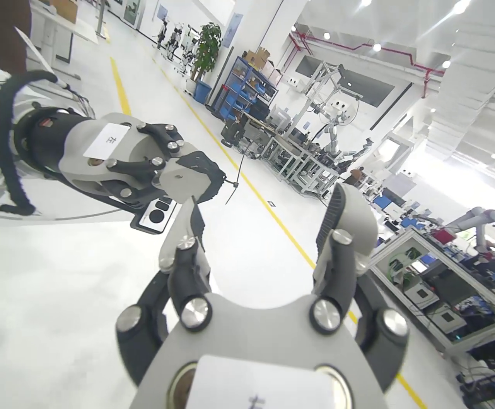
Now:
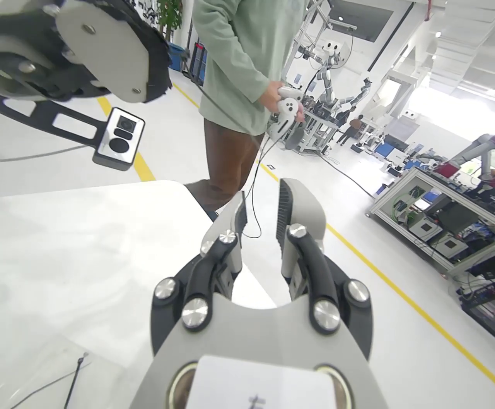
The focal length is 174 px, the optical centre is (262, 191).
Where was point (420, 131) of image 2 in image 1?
[416, 190]
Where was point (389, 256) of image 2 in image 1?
hidden
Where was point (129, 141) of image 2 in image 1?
[165, 211]
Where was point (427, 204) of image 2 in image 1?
[424, 267]
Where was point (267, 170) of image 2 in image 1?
[267, 207]
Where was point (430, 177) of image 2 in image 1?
[426, 240]
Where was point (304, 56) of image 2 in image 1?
[315, 111]
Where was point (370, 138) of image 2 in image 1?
[369, 189]
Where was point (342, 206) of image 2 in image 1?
hidden
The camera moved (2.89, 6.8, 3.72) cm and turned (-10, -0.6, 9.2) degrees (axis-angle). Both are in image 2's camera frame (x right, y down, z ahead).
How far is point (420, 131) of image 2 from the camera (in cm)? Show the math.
Match in image 1: (416, 190)
Lens distortion: small
With the camera's turn undone = (416, 190) rotated by (10, 0.6, -9.2) degrees = (419, 133)
Disparity in y = 133 - 131 = 2 px, too small to triangulate
Depth ≈ 504.2 cm
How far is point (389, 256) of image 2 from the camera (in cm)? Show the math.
Match in image 1: hidden, so can't triangulate
Depth ≈ 216.9 cm
